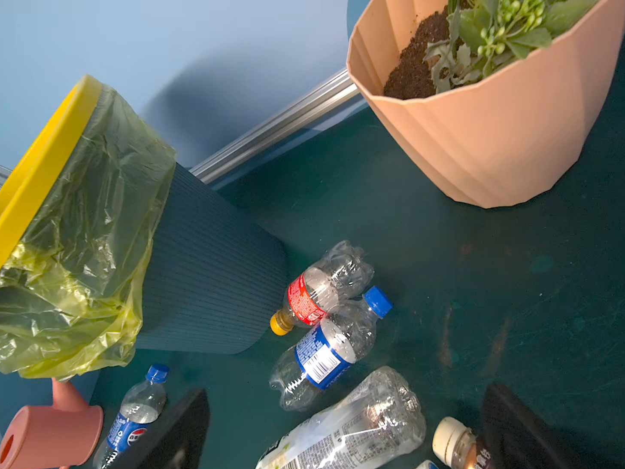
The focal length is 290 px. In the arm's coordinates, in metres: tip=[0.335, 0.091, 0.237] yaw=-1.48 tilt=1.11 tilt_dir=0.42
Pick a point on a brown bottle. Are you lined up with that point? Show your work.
Brown bottle: at (460, 449)
Spot straight below the gripper: (471, 414)
Offset right in the picture ≈ -0.007 m
Offset up in the picture ≈ -0.023 m
Picture right, in the arm's axes = (cos(yaw), sin(yaw)) = (cos(-1.48), sin(-1.48)) = (0.091, -0.996)
Picture up, in the arm's axes = (-sin(yaw), cos(yaw)) = (0.996, 0.091)
Move = offset right × picture right + offset up × picture up = -0.007 × (0.091, -0.996) + (-0.023) × (0.996, 0.091) = (-0.024, 0.005) m
New position = tip + move = (0.335, 0.091) + (-0.024, 0.005) = (0.311, 0.096) m
Distance to move = √((-0.024)² + 0.005²) = 0.025 m
Lined up (within 0.02 m)? 0.025 ≥ 0.02, so no
